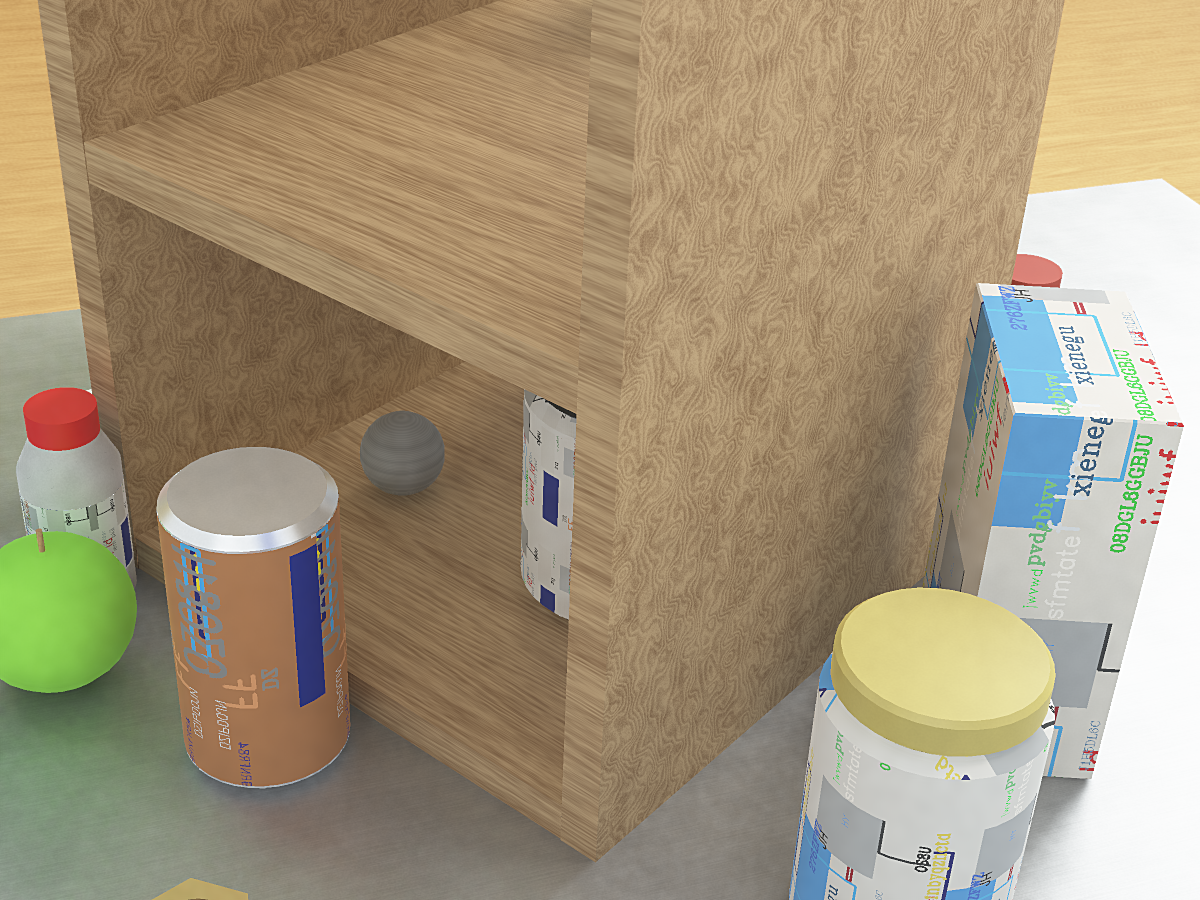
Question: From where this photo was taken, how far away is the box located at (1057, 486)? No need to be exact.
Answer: 63 cm

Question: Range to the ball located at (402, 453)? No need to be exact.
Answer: 80 cm

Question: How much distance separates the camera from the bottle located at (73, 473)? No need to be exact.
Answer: 74 cm

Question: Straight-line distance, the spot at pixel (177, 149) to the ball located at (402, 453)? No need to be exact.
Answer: 18 cm

